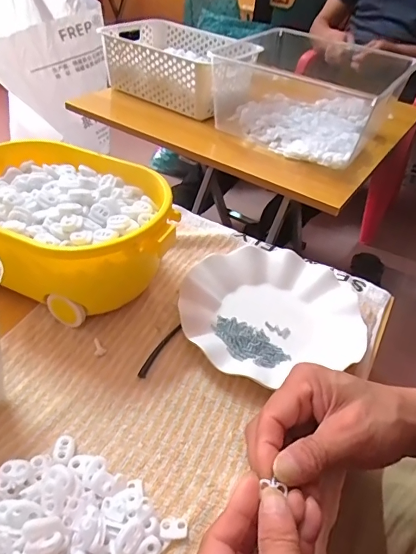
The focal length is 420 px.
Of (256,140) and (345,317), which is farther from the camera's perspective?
(256,140)

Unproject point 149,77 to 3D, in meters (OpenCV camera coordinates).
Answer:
(-0.119, -0.403, 0.839)

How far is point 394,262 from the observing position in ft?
4.378

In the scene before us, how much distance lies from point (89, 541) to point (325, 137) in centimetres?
71.6

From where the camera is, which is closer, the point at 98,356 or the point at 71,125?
the point at 98,356

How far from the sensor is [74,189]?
41.0cm

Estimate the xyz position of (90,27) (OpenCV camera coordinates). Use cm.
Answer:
(-33.8, -71.9, 119.4)

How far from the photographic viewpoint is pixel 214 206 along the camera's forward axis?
4.148ft

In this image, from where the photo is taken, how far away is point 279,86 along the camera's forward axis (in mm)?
963

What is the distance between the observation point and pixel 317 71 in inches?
55.18

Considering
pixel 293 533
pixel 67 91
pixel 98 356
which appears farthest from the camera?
pixel 67 91

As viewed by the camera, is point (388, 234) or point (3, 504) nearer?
point (3, 504)

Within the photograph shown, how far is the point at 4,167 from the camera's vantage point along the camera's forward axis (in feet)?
1.545

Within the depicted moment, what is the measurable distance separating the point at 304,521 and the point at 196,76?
72.9 centimetres

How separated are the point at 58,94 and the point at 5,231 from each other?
102.7 centimetres

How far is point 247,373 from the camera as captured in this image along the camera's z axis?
1.213ft

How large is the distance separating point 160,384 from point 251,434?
108 millimetres

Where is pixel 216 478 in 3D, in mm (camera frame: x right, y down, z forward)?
(7, 152, 317)

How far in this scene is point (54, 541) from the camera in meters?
0.255

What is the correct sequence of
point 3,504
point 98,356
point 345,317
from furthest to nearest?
point 345,317 > point 98,356 > point 3,504

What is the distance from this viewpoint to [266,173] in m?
0.701

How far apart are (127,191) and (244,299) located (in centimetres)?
17.1

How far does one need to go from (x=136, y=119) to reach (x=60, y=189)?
43.8cm
